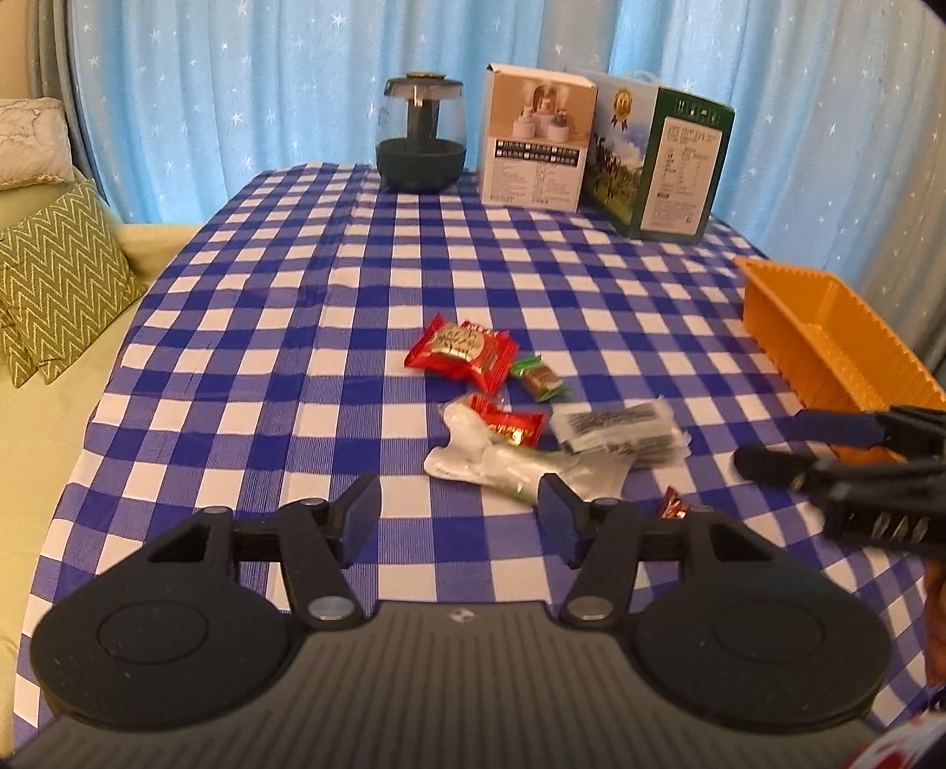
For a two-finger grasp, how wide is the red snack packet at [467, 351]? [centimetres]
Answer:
4.0 cm.
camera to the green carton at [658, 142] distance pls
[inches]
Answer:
16.8 in.
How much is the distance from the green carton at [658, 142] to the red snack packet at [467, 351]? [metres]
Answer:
0.366 m.
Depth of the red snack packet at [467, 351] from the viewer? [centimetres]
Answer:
28.9 cm.
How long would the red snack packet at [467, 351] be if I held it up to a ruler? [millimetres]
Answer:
65 mm.
